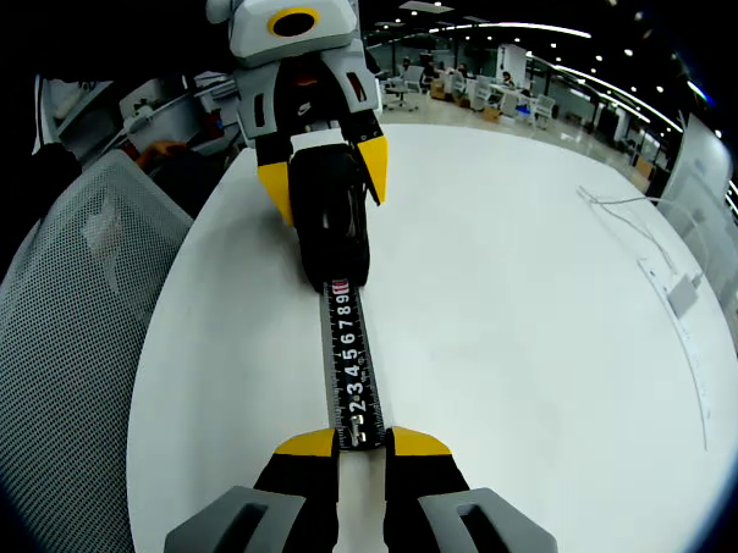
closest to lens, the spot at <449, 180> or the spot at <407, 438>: The spot at <407, 438>.
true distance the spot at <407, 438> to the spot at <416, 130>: 50 centimeters.
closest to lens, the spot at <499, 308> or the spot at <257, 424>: The spot at <257, 424>.
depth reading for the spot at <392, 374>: 14 centimeters.
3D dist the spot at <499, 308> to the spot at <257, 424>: 17 centimeters.
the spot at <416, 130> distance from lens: 44 centimeters.
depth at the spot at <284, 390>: 13 centimeters.
